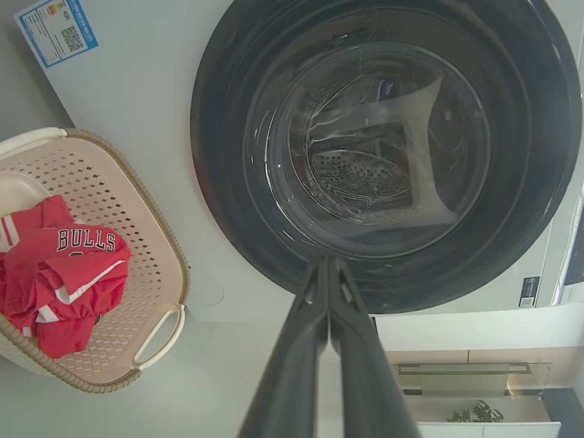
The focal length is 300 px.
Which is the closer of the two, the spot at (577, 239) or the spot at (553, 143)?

the spot at (553, 143)

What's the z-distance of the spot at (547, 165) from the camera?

~10.6 inches

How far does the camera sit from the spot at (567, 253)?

~12.9 inches

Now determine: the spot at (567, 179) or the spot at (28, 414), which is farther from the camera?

the spot at (28, 414)

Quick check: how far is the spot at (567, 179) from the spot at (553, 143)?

~1.6 inches

